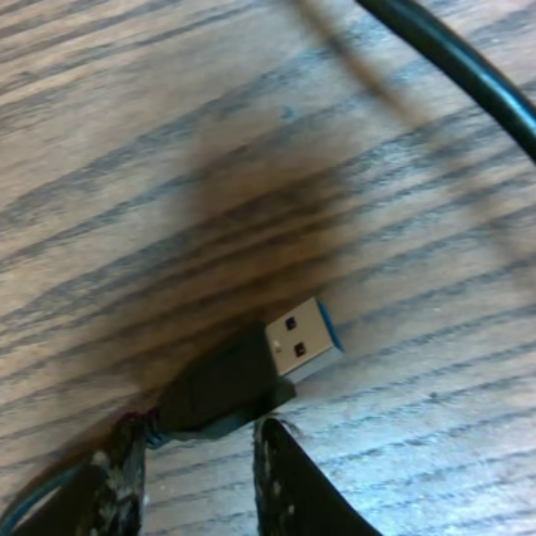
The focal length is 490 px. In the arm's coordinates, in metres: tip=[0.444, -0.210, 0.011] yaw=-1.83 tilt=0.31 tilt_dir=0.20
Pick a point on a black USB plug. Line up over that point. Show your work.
Black USB plug: at (231, 387)
Spot straight below the gripper: (204, 429)
Offset right in the picture ≈ 0.006 m
Offset up in the picture ≈ 0.010 m
Picture right, in the arm's axes = (cos(yaw), sin(yaw)) = (cos(-1.83), sin(-1.83)) = (-0.256, -0.967)
Picture up, in the arm's axes = (-sin(yaw), cos(yaw)) = (0.967, -0.256)
Move = offset right · picture right + offset up · picture up = 0.006 · (-0.256, -0.967) + 0.010 · (0.967, -0.256) = (0.008, -0.008) m
Target = tip + move = (0.444, -0.210) + (0.008, -0.008) = (0.452, -0.218) m
Distance to move = √(0.008² + (-0.008)²) = 0.011 m
Lined up to begin with (within 0.02 m)? 0.011 < 0.02, so yes
